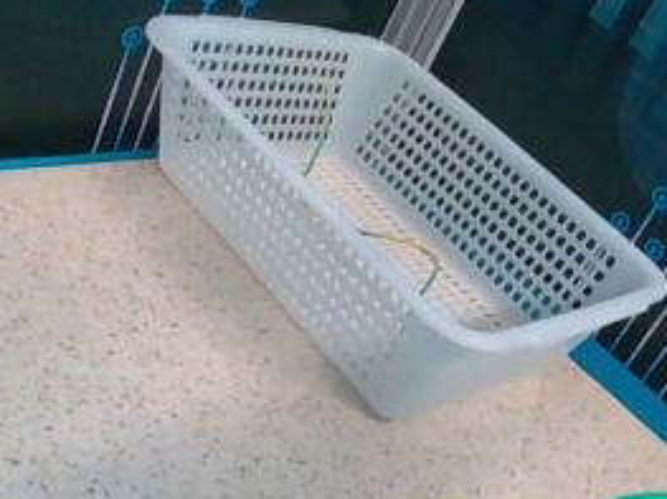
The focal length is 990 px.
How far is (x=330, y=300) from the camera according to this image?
1.994 feet

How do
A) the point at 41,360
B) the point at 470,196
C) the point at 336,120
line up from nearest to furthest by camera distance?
the point at 41,360 < the point at 470,196 < the point at 336,120

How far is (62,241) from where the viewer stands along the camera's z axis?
0.630 m

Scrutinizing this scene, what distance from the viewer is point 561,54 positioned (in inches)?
31.71

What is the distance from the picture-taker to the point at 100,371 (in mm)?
554

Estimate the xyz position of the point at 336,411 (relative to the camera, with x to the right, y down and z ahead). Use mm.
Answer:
(3, 96, 602)

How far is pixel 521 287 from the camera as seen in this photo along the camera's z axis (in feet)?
2.500

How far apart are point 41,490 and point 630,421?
16.88 inches

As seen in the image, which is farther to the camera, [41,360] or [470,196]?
[470,196]

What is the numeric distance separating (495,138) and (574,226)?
10.0cm

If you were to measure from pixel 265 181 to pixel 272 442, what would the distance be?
0.529 ft

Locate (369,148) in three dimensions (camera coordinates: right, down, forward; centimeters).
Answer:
(3.2, -8.8, 85.7)

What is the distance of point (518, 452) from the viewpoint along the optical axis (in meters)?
0.639

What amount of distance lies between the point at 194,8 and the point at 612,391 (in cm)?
42.9

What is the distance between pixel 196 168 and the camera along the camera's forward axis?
2.265 feet

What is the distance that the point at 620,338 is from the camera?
2.638 ft

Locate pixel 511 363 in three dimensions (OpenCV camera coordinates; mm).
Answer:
(116, 74, 638)

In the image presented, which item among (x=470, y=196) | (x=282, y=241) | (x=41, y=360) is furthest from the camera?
(x=470, y=196)

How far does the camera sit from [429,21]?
2.847ft

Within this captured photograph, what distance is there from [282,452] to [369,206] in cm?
30.4

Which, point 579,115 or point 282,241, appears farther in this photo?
point 579,115

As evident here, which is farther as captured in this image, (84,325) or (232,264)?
(232,264)

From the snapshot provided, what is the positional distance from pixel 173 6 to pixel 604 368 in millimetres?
435
